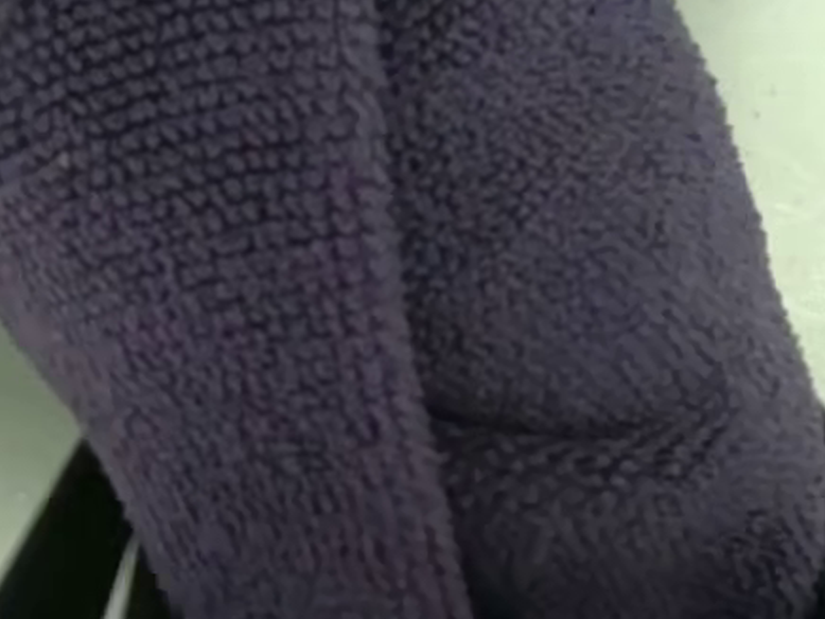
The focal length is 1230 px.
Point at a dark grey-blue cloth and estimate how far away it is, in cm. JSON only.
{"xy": [288, 82], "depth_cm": 7.0}
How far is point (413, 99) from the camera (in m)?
0.074
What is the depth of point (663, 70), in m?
0.083
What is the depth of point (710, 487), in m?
0.085
